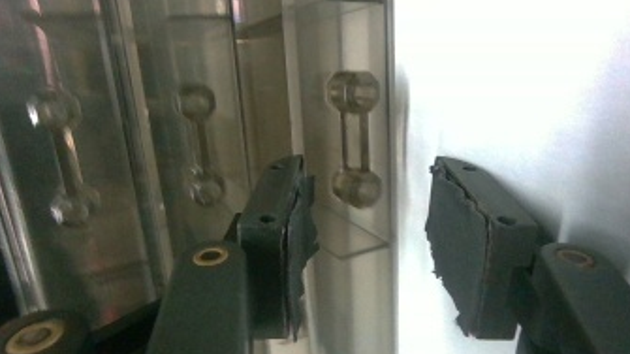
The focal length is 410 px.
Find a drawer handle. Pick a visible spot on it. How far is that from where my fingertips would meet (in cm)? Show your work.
Where the fingertips would meet: pixel (368, 200), depth ≈ 11.2 cm
Drawer handle: pixel (196, 104), depth ≈ 11.7 cm
Ahead = object depth − fingertip depth = 11.7 − 11.2 = 0.5 cm
Right of the fingertips ≈ -4.9 cm
Down from the fingertips ≈ -2.7 cm
Distance = √(ahead² + right² + down²) = √(0.5² + (-4.9)² + (-2.7)²) = 5.6 cm
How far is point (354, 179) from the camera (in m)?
0.100
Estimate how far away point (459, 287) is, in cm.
8.0
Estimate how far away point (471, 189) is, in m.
0.078
